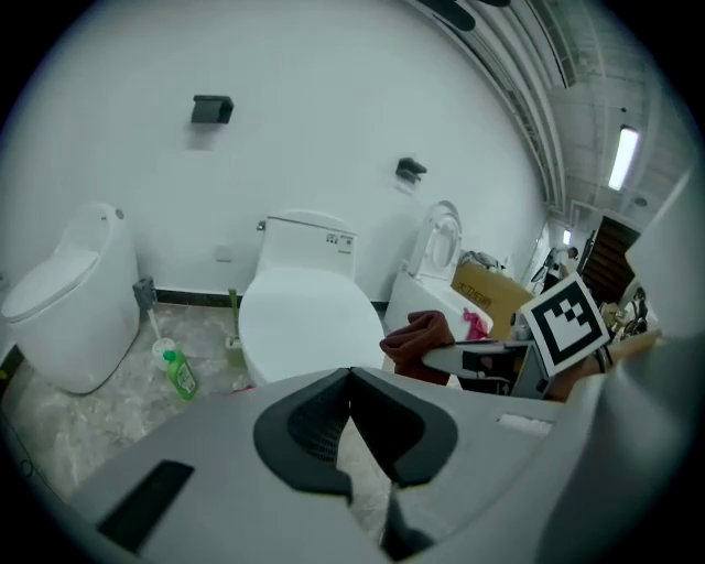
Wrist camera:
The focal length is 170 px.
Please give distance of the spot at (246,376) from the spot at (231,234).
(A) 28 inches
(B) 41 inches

A

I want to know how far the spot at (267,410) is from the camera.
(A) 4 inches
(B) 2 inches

B

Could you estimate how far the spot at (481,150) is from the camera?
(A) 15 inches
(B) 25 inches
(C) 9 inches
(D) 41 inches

D

